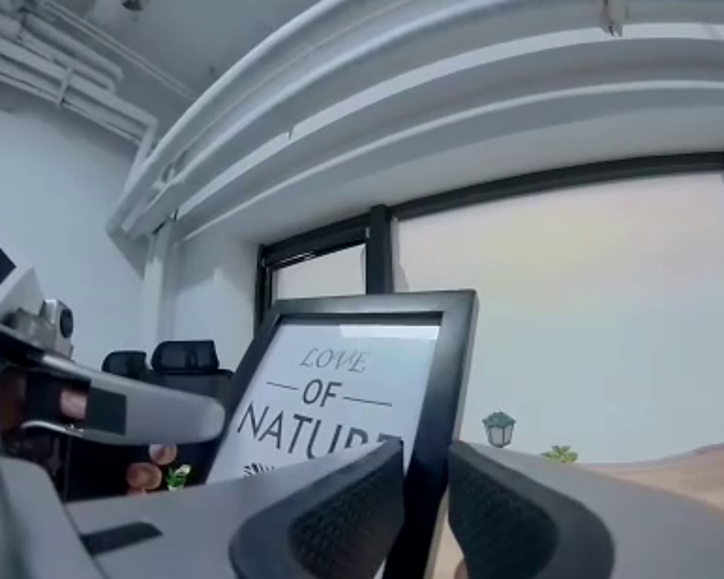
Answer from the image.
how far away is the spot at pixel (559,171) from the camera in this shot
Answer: That's 0.92 m.
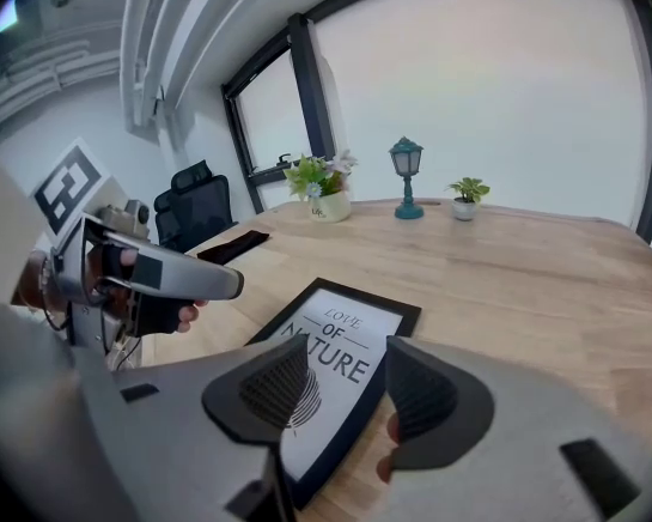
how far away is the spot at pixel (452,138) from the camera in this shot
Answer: That's 0.53 m.
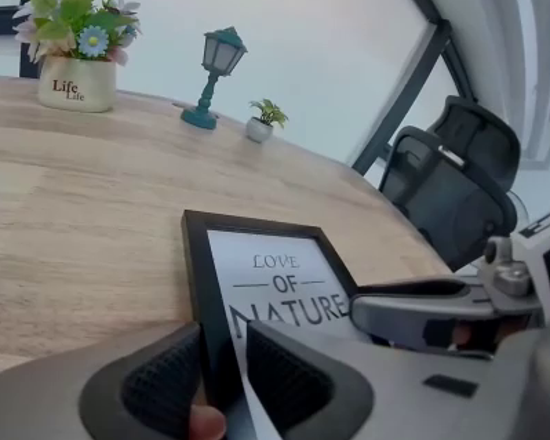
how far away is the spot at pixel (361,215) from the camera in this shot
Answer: That's 0.42 m.
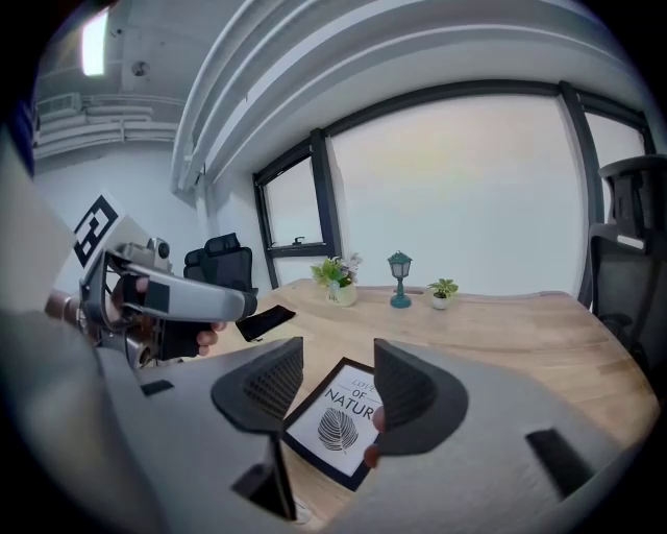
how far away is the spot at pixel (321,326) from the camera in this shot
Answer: That's 0.46 m.
